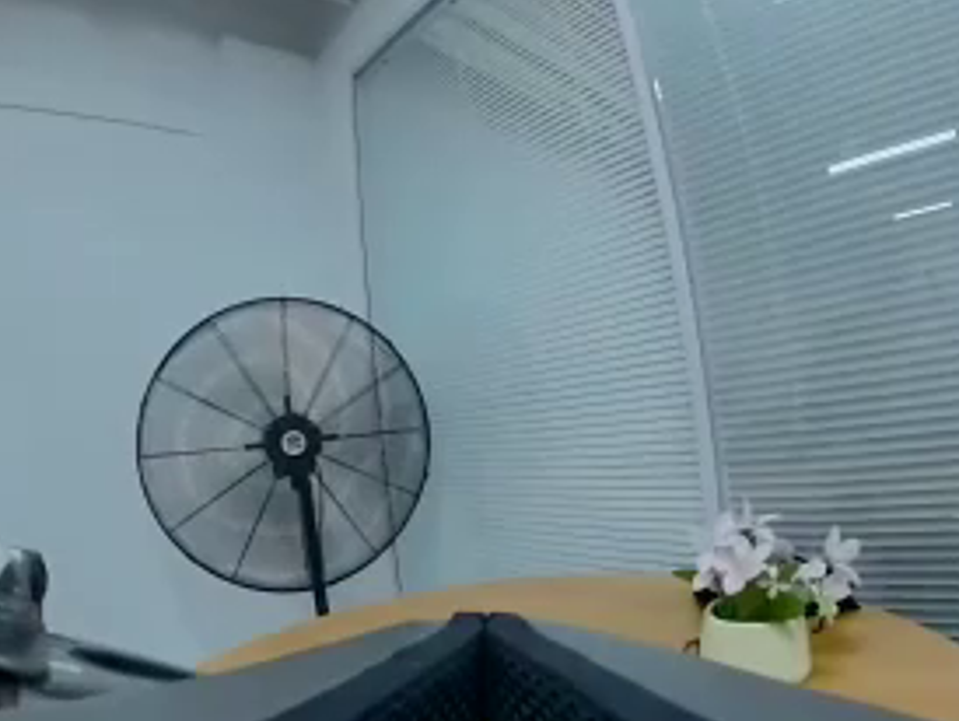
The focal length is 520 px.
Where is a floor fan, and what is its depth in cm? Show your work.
Pixel: (285, 425)
Edges: (152, 379), (412, 509)
Size in the image = sqrt((412 - 152)^2 + (509 - 379)^2) = 291 px
Physical size ≈ 75.6 cm
Distance = focal length * physical size / size in the image = 520 * 75.6 / 291 = 135.1 cm
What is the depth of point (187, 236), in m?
1.55
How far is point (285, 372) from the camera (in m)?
1.37
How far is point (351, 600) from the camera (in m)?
1.58
